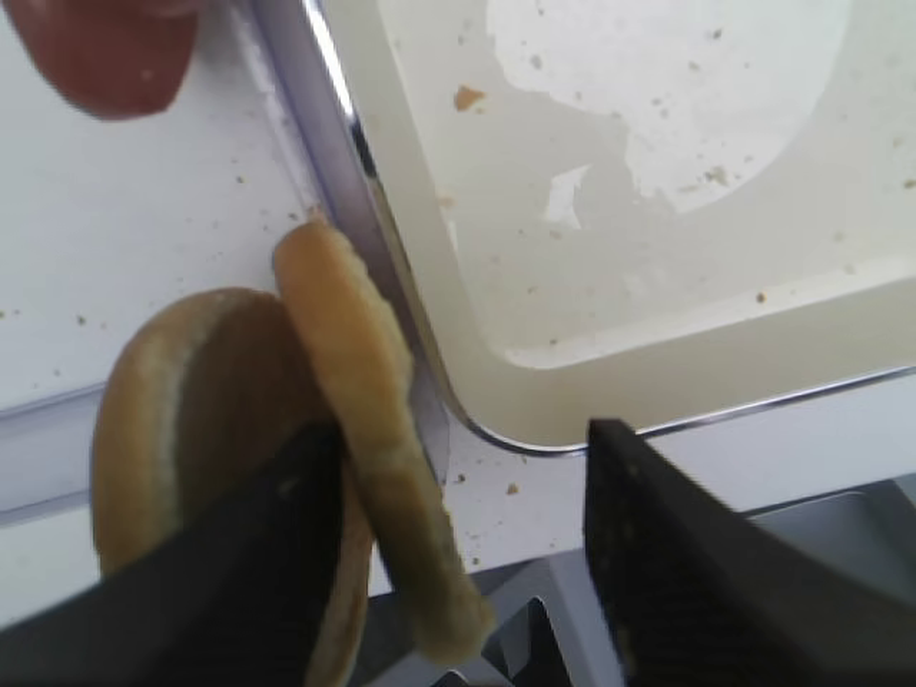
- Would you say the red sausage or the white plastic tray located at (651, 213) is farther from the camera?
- the white plastic tray
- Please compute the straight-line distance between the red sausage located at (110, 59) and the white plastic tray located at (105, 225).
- 7.4 cm
